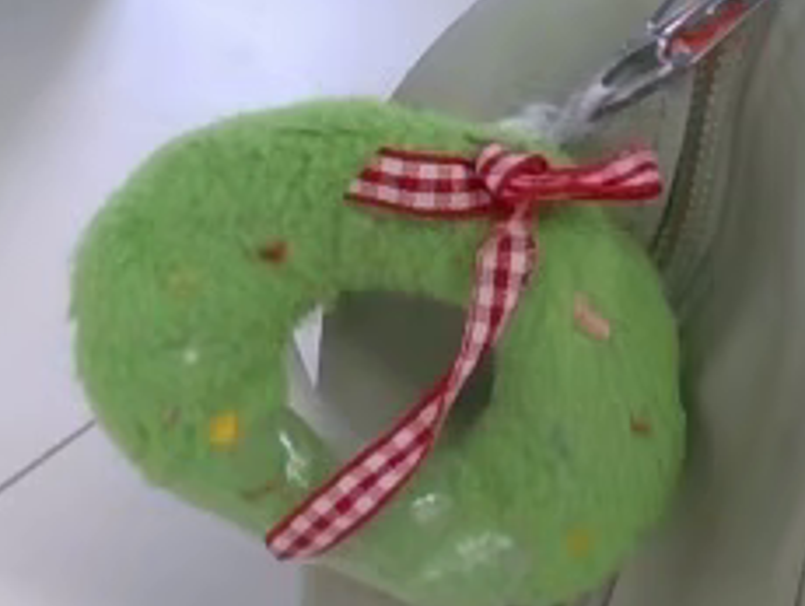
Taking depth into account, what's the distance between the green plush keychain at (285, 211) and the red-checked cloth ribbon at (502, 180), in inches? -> ~1.0 in
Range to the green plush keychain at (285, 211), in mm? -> ~157 mm
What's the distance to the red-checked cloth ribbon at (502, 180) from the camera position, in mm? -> ~149 mm
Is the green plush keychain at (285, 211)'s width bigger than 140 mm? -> no
